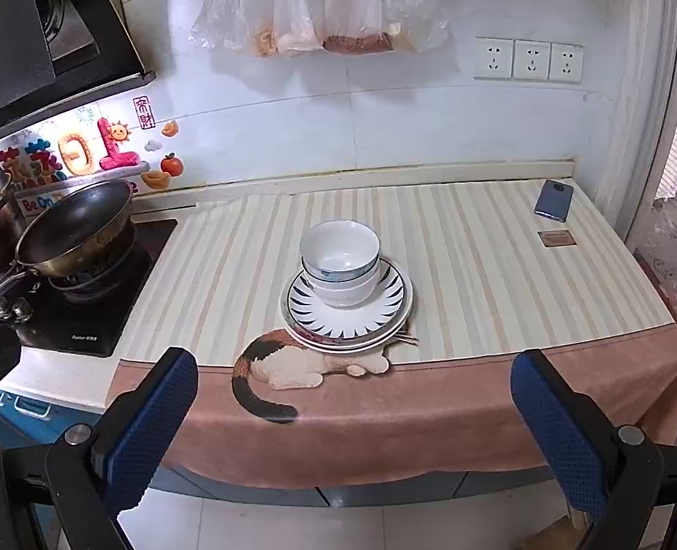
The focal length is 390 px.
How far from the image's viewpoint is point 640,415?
0.51 meters

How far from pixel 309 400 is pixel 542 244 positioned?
49.6 cm

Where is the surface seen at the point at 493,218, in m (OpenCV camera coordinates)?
(0.307, -0.108, 0.721)

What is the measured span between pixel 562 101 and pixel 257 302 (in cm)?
74.9

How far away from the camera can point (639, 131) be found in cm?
57.0

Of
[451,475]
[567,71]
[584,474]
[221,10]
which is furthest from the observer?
[451,475]

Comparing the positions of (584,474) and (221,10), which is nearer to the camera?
(584,474)

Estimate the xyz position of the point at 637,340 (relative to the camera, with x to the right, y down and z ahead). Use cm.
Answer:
(46.1, 11.5, 46.5)

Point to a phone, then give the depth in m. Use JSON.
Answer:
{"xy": [554, 199], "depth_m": 0.731}

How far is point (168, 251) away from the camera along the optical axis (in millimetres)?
761

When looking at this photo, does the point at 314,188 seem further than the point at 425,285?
Yes

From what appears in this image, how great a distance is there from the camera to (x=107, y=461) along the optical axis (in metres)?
0.06

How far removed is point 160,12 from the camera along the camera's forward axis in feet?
1.86

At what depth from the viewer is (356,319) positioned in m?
0.55

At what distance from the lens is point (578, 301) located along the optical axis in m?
0.55

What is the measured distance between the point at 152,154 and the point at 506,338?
2.684ft

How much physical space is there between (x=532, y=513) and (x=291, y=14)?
1351 mm

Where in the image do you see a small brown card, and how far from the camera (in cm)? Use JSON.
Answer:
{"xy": [556, 238], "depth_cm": 65.5}

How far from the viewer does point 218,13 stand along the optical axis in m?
0.52

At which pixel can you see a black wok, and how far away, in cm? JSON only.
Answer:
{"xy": [76, 228], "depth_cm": 72.3}
